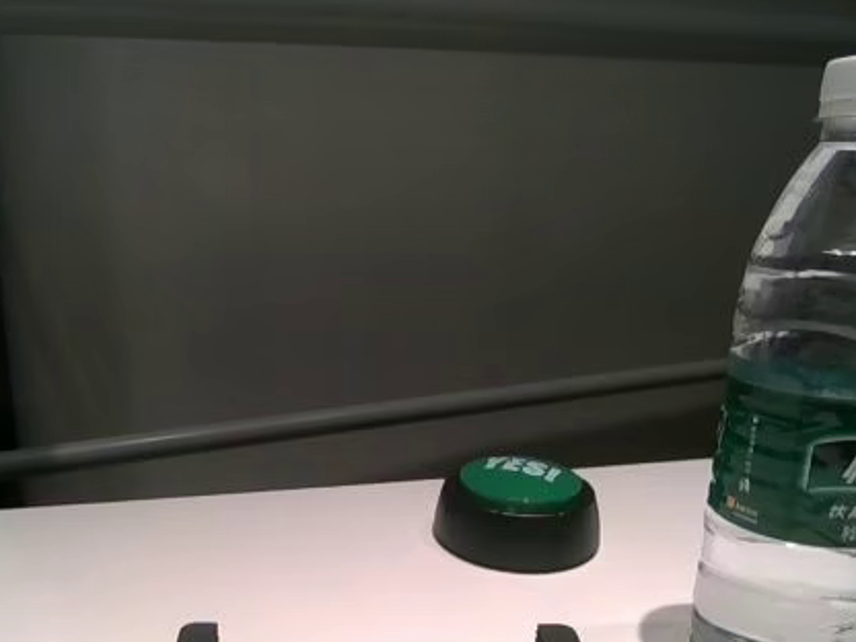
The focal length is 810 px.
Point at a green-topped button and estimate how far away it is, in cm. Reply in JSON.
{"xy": [513, 513], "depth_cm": 38.5}
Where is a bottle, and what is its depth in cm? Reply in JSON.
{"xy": [846, 276], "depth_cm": 25.6}
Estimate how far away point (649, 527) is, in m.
0.441
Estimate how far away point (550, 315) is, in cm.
99.1
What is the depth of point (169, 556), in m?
0.407
